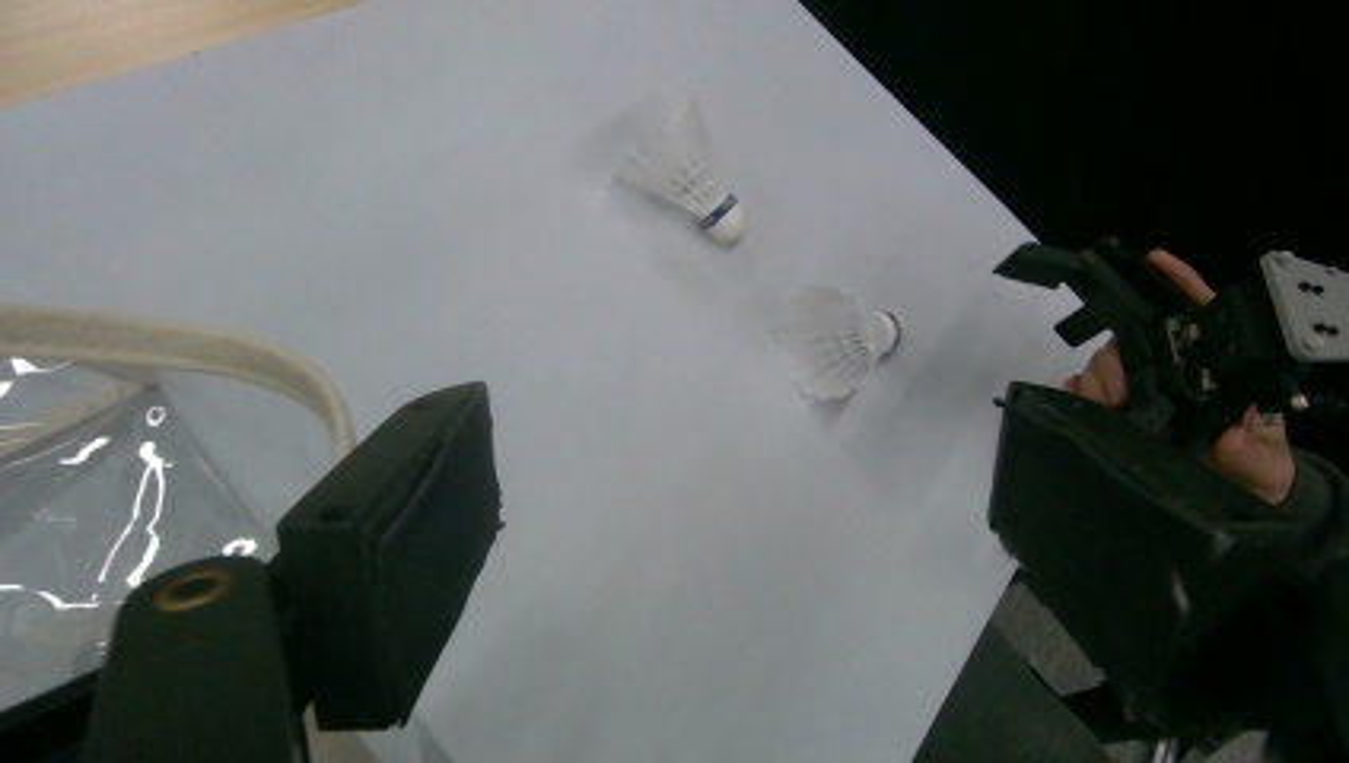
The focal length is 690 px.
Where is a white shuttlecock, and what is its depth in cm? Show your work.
Pixel: (835, 335)
Edge pixels: (793, 300), (868, 374)
Apparent size = √((868 − 793)² + (374 − 300)²) = 105 px
Physical size ≈ 6.2 cm
Depth = focal length × physical size ÷ apparent size = 690 × 6.2 ÷ 105 = 40.7 cm
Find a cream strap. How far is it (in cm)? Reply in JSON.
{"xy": [42, 332], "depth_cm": 13.8}
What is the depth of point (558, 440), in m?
0.34
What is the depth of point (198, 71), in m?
0.34
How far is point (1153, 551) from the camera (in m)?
0.07
